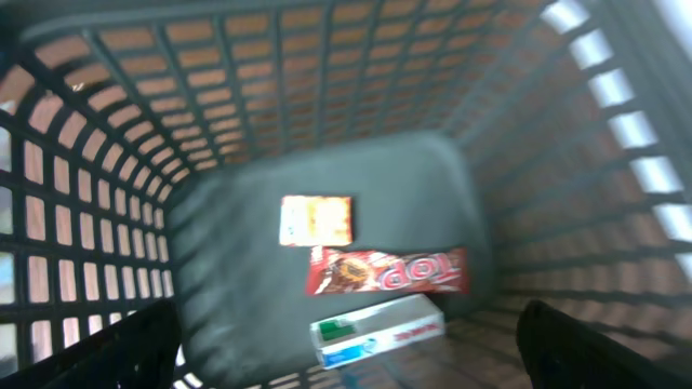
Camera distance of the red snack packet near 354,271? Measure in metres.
Approximately 0.381 m.
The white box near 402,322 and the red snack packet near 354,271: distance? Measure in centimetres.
I'd say 7.3 cm.
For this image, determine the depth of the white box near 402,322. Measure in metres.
Its depth is about 0.343 m.
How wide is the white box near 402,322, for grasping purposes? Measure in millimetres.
That'd be about 48 mm.
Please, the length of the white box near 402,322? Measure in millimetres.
126 mm.
